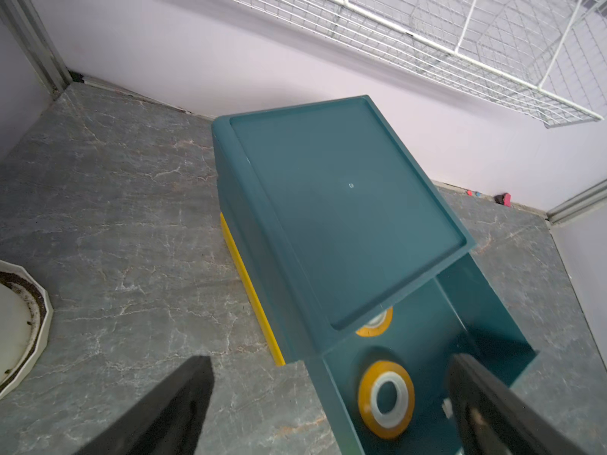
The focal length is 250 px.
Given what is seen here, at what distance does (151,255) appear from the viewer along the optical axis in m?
0.389

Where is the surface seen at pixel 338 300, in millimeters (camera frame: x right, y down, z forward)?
(26, 50, 185)

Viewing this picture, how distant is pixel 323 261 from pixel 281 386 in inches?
9.40

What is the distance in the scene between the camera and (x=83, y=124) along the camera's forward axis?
1.501ft

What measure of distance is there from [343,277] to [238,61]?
0.418 m

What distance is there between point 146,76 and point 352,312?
54.1 cm

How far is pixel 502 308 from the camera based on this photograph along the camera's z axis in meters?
0.229

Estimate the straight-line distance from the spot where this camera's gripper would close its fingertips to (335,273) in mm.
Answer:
101

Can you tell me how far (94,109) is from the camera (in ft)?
1.557

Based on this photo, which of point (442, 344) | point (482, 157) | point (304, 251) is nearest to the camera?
point (304, 251)

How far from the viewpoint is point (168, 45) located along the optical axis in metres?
0.437

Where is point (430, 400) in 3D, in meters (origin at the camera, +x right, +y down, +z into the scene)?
(0.121, 0.155, 0.236)

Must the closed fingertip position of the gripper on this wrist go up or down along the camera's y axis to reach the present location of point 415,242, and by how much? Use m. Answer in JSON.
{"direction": "up", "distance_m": 0.036}

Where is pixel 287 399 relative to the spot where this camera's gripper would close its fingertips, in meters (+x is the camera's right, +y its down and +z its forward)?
(-0.029, 0.164, 0.250)

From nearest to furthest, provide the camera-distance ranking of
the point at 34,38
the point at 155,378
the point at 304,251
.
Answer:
the point at 304,251 → the point at 155,378 → the point at 34,38

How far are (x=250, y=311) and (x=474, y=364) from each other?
1.107 ft

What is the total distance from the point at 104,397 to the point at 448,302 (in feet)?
1.325

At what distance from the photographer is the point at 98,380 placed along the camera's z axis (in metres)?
0.318

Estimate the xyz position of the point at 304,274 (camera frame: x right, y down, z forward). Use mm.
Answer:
(1, 32, 187)

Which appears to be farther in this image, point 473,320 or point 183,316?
point 183,316

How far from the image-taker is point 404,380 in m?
0.231

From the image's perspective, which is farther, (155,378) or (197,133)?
(197,133)

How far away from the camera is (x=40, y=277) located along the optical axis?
0.351 m

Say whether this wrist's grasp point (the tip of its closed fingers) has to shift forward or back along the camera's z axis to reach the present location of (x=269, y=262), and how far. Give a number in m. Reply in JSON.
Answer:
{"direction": "forward", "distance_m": 0.111}

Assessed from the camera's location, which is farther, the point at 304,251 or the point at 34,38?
the point at 34,38

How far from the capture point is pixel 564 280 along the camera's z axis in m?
0.564

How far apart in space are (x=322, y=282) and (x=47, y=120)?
21.05 inches
